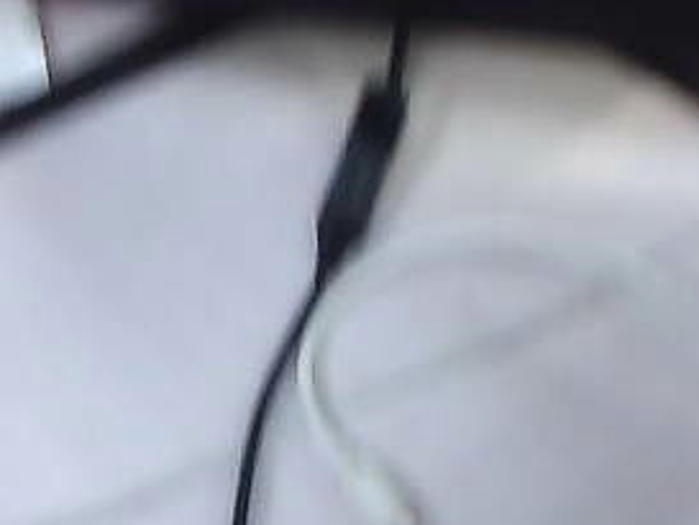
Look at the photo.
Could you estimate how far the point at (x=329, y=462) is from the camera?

I'd estimate 38.4 cm.

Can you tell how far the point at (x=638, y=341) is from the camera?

Its depth is about 40.6 cm.

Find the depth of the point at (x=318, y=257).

Around 43.6 cm.

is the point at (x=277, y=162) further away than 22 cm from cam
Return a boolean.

true

